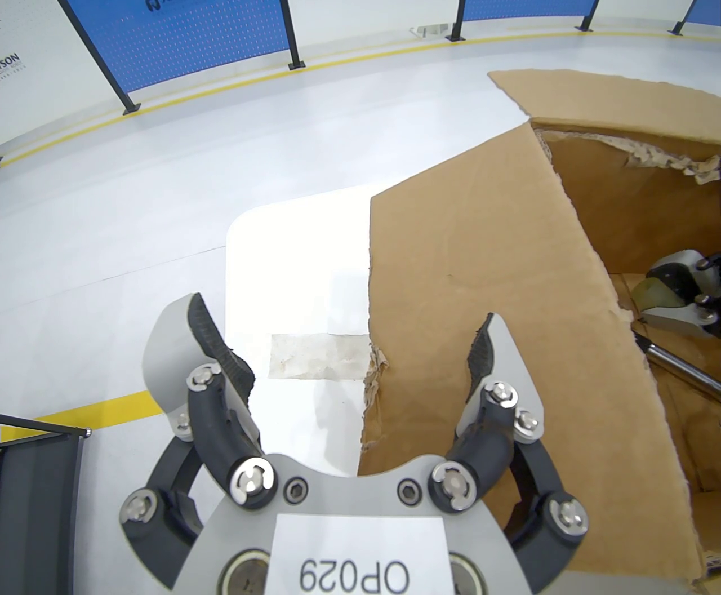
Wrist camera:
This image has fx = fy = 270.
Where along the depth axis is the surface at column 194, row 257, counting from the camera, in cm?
About 120.2 cm.
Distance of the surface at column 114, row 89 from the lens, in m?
Looks like 1.920 m.
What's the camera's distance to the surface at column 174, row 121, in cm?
That's 183.0 cm.
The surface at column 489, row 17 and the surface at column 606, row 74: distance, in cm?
Somewhere around 111.0 cm.
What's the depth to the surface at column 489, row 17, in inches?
Roughly 84.7 in from the viewpoint.
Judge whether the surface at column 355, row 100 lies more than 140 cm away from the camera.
yep
